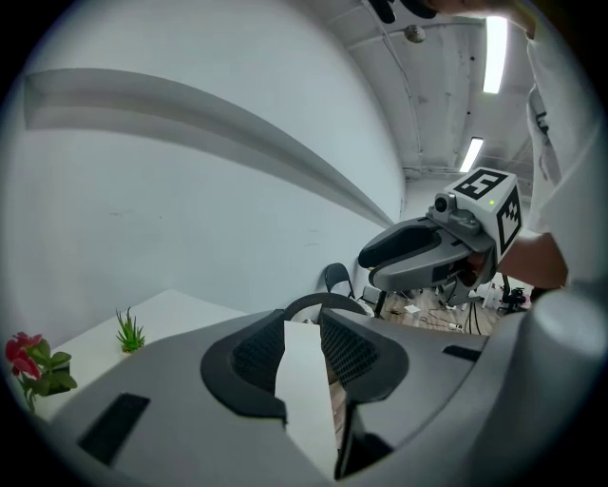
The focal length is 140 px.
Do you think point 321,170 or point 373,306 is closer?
point 321,170

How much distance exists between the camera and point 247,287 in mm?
709

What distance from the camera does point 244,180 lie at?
60.2 cm

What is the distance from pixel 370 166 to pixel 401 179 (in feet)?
8.471

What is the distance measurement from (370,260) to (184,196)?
24.65 inches

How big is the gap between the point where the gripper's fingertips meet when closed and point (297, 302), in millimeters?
880

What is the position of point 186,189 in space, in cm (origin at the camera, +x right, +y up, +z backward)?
(-44.3, 19.7, -43.7)

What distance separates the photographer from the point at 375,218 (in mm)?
2119

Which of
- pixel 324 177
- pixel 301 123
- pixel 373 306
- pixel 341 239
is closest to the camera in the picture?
pixel 301 123

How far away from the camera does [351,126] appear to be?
0.944 meters

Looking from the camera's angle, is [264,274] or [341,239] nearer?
[264,274]

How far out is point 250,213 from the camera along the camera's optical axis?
0.657 meters

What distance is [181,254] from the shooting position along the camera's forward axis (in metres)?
0.464

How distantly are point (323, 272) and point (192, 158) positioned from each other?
116.1cm

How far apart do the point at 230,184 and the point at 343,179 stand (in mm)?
776

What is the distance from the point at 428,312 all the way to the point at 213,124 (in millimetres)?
3418

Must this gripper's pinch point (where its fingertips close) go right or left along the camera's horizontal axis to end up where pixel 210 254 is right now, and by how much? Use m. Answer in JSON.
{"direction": "left", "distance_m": 0.408}

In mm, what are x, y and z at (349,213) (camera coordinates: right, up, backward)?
(457, 285, -1395)

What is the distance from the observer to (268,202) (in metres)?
0.716

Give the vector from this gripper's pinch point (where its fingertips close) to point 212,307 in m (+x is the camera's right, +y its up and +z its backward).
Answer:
(-0.322, -0.174, -0.310)

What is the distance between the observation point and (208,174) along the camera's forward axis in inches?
19.06

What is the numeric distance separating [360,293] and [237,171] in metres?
2.321

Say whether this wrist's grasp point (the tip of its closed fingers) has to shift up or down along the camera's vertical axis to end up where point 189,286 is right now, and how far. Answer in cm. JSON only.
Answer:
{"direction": "down", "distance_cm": 13.7}

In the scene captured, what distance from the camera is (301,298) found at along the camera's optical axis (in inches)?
37.26

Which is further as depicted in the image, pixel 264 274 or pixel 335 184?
pixel 335 184

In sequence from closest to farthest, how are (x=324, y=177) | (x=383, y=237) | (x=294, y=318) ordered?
(x=383, y=237) → (x=294, y=318) → (x=324, y=177)

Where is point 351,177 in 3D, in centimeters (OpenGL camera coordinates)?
(35.8, 48.9, -100.8)
